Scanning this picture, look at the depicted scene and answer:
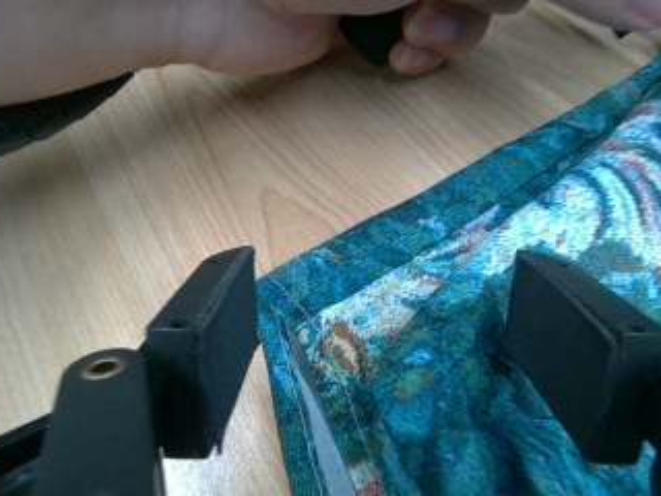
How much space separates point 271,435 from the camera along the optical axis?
110 mm

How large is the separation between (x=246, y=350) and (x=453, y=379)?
0.145ft

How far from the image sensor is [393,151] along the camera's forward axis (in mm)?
155

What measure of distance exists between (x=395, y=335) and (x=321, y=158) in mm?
68

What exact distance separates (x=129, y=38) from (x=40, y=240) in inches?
2.63

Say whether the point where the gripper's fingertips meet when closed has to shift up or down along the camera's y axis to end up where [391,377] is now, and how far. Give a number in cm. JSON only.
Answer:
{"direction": "down", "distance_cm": 2.2}

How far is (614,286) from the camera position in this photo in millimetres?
112

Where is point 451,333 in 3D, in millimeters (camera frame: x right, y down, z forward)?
(27, 19, 101)

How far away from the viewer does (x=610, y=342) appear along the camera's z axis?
0.063 metres

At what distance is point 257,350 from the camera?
0.120 metres

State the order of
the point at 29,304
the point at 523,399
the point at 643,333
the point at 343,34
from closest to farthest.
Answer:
the point at 643,333
the point at 523,399
the point at 29,304
the point at 343,34

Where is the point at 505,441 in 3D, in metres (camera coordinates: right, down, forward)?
(0.036, 0.040, 0.092)

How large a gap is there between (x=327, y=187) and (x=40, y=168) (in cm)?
9.8

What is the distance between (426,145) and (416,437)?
3.99 inches

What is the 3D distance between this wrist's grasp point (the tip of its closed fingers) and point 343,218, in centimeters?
3.5

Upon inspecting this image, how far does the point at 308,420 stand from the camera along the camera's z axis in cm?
11.0

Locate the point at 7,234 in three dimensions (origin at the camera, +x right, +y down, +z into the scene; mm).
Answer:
(-100, -4, 141)

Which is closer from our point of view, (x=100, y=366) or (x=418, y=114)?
(x=100, y=366)

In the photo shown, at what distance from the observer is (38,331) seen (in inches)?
4.90

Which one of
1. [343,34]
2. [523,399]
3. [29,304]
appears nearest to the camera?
[523,399]

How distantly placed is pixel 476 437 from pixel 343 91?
130mm

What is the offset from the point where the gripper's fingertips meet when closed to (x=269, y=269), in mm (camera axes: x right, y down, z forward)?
(-30, 0, 21)

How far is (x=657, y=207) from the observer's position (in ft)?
0.395

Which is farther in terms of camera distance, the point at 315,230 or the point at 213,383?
the point at 315,230

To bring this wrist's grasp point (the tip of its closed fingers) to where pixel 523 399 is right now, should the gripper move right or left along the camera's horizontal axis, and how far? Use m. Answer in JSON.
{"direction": "right", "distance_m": 0.032}

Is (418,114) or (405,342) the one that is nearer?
(405,342)

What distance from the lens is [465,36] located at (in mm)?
153
